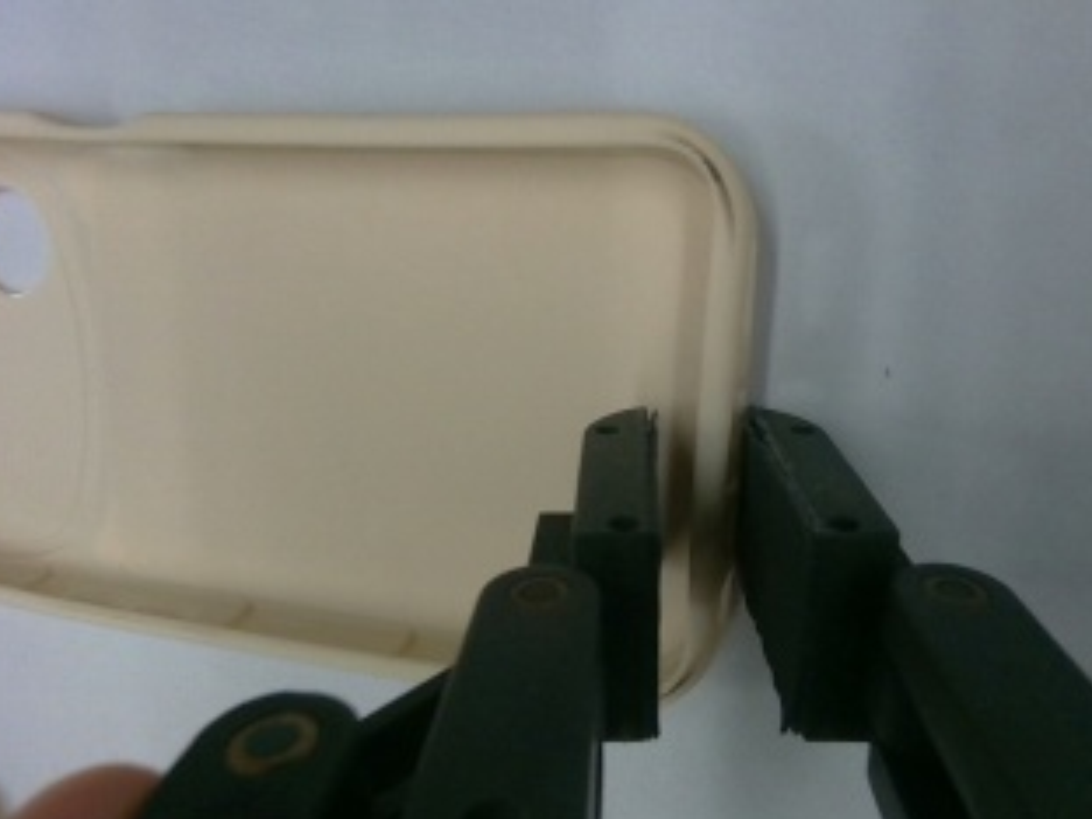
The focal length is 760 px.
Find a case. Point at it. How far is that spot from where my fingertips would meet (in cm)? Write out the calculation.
Where the fingertips would meet: pixel (700, 471), depth ~ 11.4 cm
Case: pixel (278, 330), depth ~ 12.3 cm
Ahead = object depth - fingertip depth = 12.3 - 11.4 = 0.9 cm
Right of the fingertips ~ -6.8 cm
Down from the fingertips ~ -2.2 cm
Total distance = sqrt(ahead**2 + right**2 + down**2) = sqrt(0.9**2 + (-6.8)**2 + (-2.2)**2) = 7.2 cm
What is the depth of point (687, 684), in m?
0.116
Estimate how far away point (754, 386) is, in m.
0.108
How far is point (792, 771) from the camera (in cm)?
11.8
